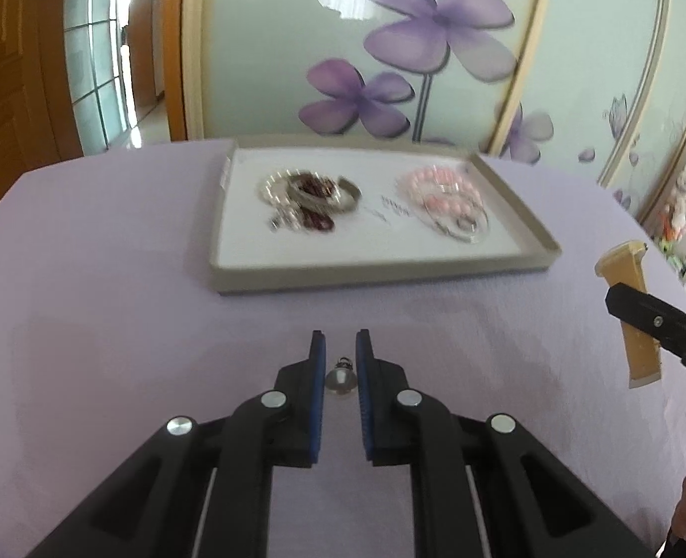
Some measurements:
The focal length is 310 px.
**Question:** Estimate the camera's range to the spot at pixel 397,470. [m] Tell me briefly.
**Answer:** 0.134 m or so.

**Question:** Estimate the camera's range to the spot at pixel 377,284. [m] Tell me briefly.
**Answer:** 0.215 m or so.

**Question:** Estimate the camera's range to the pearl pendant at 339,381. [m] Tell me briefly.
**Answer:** 0.111 m or so.

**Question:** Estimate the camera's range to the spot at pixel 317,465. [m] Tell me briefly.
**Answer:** 0.132 m or so.

